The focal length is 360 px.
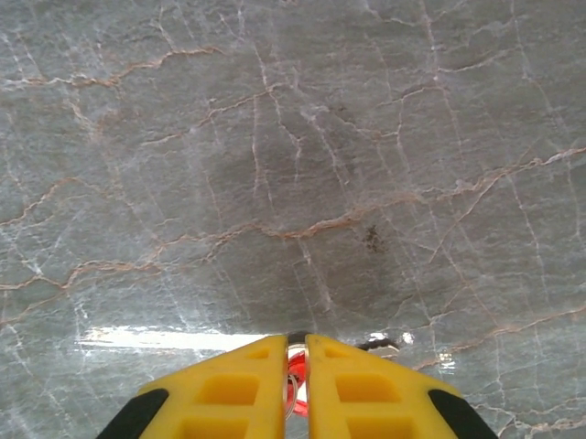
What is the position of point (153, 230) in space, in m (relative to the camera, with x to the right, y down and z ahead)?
(-0.043, 0.004, 0.106)

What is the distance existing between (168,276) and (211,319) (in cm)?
1.9

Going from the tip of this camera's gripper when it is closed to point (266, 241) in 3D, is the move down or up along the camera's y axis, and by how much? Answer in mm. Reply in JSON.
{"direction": "up", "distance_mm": 28}

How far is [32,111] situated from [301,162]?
7.8 centimetres

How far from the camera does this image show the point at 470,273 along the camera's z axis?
108 mm

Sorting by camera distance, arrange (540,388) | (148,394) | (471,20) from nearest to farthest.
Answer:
1. (148,394)
2. (471,20)
3. (540,388)

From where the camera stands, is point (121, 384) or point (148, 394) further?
point (121, 384)

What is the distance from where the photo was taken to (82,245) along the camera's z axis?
4.24 inches

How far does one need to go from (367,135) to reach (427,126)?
1.7 cm

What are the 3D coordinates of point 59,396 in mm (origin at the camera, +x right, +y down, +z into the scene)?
(-79, 60, 117)

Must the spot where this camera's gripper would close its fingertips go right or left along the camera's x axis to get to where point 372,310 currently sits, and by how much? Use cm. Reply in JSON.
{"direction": "right", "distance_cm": 2.3}

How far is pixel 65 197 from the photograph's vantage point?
0.10 m

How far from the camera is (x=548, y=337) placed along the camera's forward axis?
0.364 feet

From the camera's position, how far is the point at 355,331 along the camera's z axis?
11.1 centimetres

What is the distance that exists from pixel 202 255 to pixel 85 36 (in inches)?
2.70

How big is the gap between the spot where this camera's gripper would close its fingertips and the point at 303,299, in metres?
0.02

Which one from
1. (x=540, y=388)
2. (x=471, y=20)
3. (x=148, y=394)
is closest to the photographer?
(x=148, y=394)

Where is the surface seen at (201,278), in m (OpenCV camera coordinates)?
(-0.029, 0.019, 0.109)

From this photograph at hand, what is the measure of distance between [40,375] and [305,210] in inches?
4.03

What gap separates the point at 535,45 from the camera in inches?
3.75

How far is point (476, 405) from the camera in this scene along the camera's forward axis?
0.12 m

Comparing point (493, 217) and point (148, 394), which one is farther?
point (493, 217)

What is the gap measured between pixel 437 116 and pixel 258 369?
8.0 centimetres

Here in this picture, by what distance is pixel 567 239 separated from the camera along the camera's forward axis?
105mm

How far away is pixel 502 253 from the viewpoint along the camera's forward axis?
10.6 cm

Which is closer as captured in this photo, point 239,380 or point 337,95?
point 239,380

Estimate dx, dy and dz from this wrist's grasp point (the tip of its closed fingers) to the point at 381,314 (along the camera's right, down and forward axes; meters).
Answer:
(0.026, -0.005, 0.017)
